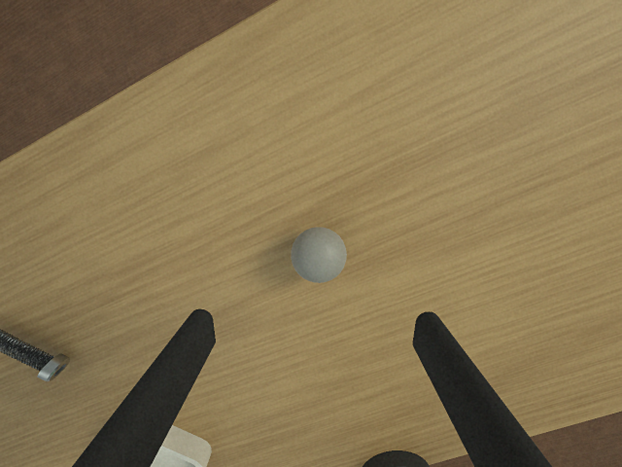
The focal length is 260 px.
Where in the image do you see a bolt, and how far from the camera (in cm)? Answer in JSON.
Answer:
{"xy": [33, 356], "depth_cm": 26.3}

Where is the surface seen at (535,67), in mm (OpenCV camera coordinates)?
(169, -125, 194)

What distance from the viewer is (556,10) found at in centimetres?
18.4

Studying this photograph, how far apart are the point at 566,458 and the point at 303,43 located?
7.266ft

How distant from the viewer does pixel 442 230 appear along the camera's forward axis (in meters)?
0.232

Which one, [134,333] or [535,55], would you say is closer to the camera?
[535,55]

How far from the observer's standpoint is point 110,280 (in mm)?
253

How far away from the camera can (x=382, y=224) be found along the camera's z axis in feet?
0.760

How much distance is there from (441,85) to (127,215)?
28.6cm

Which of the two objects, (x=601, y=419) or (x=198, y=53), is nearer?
(x=198, y=53)

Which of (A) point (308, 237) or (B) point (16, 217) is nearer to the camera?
(A) point (308, 237)

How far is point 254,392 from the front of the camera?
0.292 metres

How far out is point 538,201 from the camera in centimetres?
22.4

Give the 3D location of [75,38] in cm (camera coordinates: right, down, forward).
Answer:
(-76.4, -63.2, 83.7)

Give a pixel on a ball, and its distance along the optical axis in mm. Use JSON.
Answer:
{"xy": [318, 255], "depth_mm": 193}

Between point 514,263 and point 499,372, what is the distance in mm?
127

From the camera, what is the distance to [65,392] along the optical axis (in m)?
0.296

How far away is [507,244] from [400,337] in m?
0.134

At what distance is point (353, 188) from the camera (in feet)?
0.731
